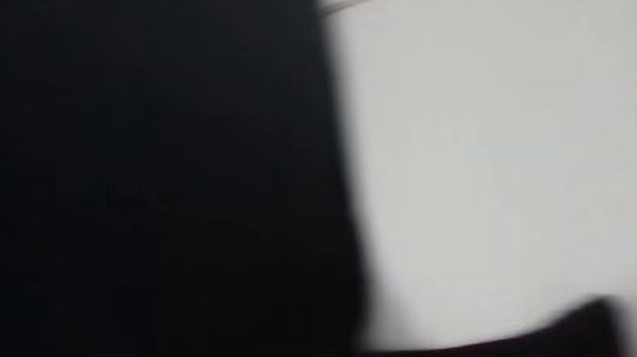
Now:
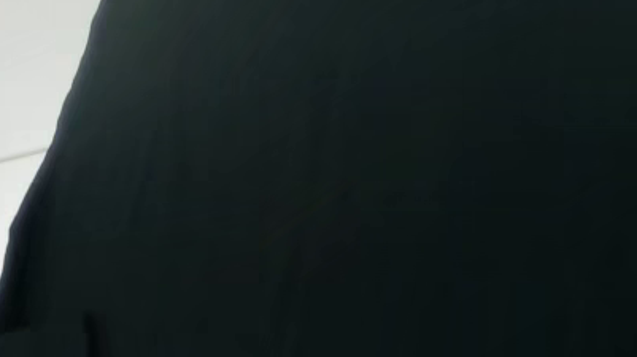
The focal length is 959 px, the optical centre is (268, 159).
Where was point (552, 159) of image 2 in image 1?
[30, 233]
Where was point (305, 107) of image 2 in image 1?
out of view
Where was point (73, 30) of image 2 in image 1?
out of view
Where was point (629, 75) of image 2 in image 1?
[92, 151]
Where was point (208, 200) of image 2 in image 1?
out of view
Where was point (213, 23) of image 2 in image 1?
out of view
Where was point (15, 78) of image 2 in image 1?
out of view
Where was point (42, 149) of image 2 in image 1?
out of view
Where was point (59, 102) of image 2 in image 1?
out of view
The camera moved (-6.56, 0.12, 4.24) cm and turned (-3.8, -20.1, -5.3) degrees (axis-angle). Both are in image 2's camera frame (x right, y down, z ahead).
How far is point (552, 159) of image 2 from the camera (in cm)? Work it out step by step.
Match in image 1: (30, 233)
Lens distortion: small
Corrected for the turn = (30, 233) rotated by (3.8, 20.1, 5.3) degrees = (369, 161)
Shift in x = 369 - 552 = -183 px
Pixels from centre = 369 - 268 = 101 px
Depth = (focal length * move right - pixels from centre * move ahead) / shift = (959 * (-6.56) - 101 * 4.24) / (-183) = (-6291.04 - 428.24) / (-183) = -6719.28 / (-183) = 36.7 cm
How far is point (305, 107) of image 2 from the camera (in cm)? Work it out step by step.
Match in image 1: out of view, so can't triangulate
Depth by eye ~ 49.0 cm
